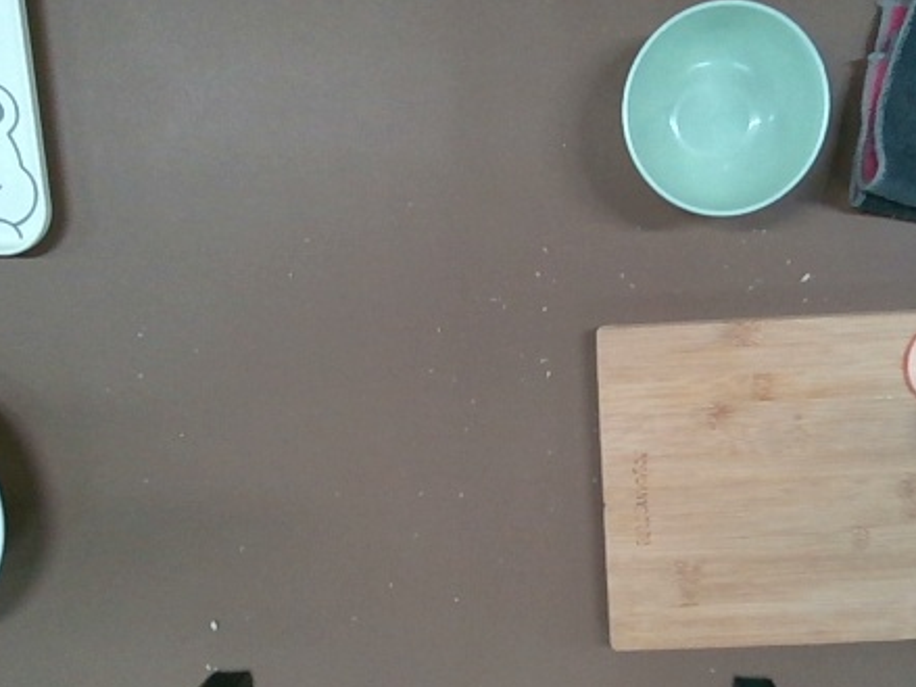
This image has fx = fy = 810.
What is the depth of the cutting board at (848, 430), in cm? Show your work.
Actual size ≈ 23.6 cm
Edges: (844, 316), (858, 640)
Size in the image = √((858 − 844)² + (640 − 316)²) = 324 px
Depth = focal length × actual size ÷ size in the image = 810 × 23.6 ÷ 324 = 59.0 cm
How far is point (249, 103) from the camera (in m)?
0.527
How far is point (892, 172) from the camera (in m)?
0.491
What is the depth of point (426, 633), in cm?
60.9
